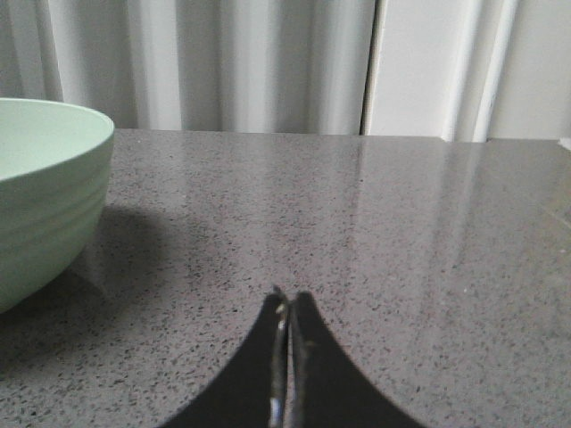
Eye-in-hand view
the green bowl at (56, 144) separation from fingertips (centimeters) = 27.1
